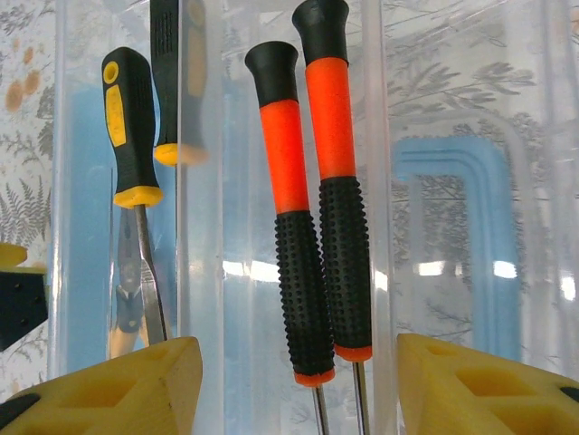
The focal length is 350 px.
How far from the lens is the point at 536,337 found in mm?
187

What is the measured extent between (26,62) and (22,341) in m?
0.339

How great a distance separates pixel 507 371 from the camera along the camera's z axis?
70 mm

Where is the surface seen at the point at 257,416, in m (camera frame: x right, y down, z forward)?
(-0.025, 0.145, 0.255)

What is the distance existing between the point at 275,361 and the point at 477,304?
0.137 meters

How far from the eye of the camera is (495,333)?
0.641 feet

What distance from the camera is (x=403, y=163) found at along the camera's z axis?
0.734 ft

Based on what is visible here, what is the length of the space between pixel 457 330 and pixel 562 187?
0.316ft

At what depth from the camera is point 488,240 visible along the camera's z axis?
0.200 metres

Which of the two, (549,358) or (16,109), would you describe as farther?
(16,109)

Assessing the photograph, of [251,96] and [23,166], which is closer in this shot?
[251,96]

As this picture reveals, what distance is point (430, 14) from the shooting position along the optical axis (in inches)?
8.72

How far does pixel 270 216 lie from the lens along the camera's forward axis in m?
0.238

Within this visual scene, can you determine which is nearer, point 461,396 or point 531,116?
point 461,396

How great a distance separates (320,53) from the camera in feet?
0.365

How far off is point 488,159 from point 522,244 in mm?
51

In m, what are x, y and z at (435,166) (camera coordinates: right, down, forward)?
(0.088, -0.031, 0.215)
